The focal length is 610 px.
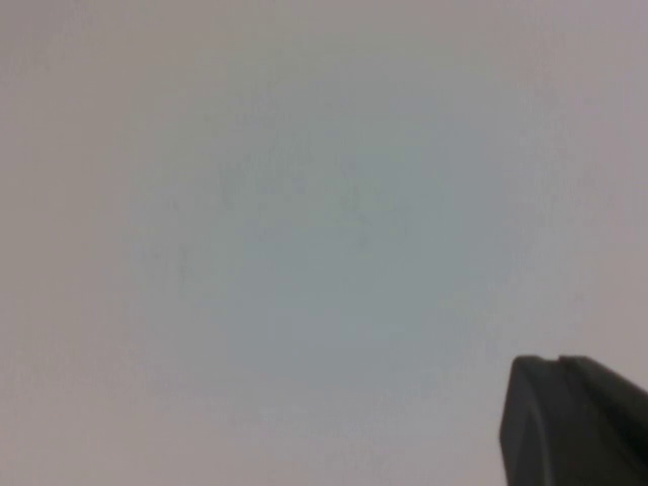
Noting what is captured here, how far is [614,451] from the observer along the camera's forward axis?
0.078 meters

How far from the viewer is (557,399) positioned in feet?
0.299

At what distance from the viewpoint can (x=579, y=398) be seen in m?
0.092

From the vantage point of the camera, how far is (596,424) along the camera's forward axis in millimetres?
85

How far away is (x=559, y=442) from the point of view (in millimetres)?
79

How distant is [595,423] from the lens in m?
0.085

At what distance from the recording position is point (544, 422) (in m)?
0.087
